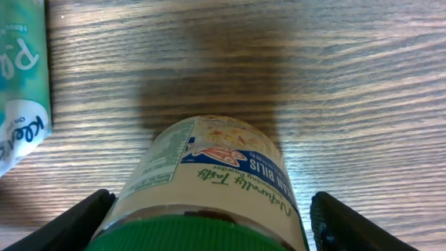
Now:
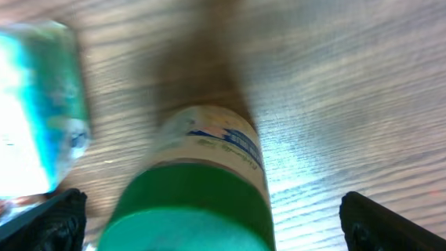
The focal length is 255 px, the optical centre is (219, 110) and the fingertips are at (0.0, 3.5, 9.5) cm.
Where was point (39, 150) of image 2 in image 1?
out of view
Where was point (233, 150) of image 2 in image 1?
[254, 185]
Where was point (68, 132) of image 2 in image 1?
[14, 118]
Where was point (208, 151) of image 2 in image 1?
[215, 191]
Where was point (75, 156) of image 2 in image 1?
[22, 152]
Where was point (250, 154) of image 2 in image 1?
[279, 190]
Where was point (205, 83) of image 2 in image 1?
[218, 80]
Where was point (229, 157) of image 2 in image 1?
[247, 199]
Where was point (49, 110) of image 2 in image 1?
out of view
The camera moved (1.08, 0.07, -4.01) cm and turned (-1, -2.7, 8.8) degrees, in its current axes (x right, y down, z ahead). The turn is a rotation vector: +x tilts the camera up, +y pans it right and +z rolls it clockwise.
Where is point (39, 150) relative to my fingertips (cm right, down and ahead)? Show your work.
In image 1: out of view, so can't triangulate
Depth ≈ 11.4 cm
Right of the camera = (x - centre x) * depth / focal length = (39 - 219) * 11.4 / 255 = -8.0 cm
Down from the camera = (y - centre y) * depth / focal length = (150 - 110) * 11.4 / 255 = 1.8 cm
From the fingertips = (right, down, depth) - fingertips = (-8.0, 1.8, 11.4) - (0.0, 3.5, 9.5) = (-8.0, -1.7, 1.9) cm
Would closing now pinch that exact spot? no
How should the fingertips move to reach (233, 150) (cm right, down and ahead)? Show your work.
In image 1: (254, 185)
Lens distortion: small
With the camera's turn undone = (254, 185) rotated by (1, 2.7, -8.8) degrees = (277, 174)
Disparity in x = 277 - 233 = 44 px
Pixels from centre = 277 - 219 = 58 px
Depth = (focal length * move right - pixels from centre * move ahead) / disparity = (255 * 1.08 - 58 * (-4.01)) / 44 = (275.4 - (-232.58)) / 44 = 507.98 / 44 = 11.5 cm
Right of the camera = (x - centre x) * depth / focal length = (233 - 219) * 11.5 / 255 = 0.6 cm
Down from the camera = (y - centre y) * depth / focal length = (150 - 110) * 11.5 / 255 = 1.8 cm
From the fingertips = (right, down, depth) - fingertips = (0.6, 1.8, 11.5) - (0.0, 3.5, 9.5) = (0.6, -1.7, 2.0) cm
Would closing now pinch that exact spot? no
